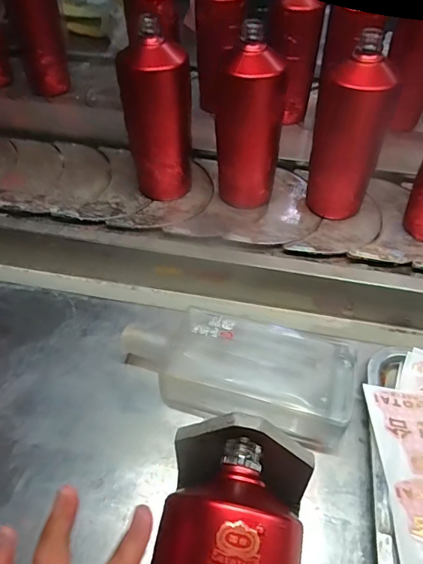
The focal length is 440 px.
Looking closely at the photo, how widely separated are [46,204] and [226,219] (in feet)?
0.81

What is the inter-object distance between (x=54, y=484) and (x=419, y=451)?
0.32 metres

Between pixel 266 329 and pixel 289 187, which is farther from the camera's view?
pixel 289 187

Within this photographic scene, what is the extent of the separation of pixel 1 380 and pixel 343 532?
1.144 ft

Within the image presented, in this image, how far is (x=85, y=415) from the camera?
1.359 feet

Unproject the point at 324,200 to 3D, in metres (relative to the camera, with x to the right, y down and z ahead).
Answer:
(0.148, -0.107, 0.572)

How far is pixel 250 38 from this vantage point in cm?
47.2

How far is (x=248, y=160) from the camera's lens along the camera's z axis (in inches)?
21.36

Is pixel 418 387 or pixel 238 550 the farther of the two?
pixel 418 387

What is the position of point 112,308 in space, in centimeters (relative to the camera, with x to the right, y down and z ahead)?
(-11.7, 3.1, 51.4)

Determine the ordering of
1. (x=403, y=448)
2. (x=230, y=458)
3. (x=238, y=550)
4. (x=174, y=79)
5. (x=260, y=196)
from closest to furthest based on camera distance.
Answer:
(x=238, y=550), (x=230, y=458), (x=403, y=448), (x=174, y=79), (x=260, y=196)

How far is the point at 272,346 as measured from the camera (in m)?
0.42

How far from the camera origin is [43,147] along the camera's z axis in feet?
2.38

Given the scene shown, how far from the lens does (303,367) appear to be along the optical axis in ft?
1.32

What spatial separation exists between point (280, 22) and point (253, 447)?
2.041ft

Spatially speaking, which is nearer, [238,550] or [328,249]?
[238,550]

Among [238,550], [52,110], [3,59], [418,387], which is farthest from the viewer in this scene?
[52,110]

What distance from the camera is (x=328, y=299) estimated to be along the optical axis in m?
0.53

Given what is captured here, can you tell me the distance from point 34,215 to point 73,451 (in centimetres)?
33.1

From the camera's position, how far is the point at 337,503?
14.39 inches

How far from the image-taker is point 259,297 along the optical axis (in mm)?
540

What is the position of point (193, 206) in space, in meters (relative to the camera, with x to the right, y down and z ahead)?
(-0.024, -0.104, 0.602)

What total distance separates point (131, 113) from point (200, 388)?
1.117 ft
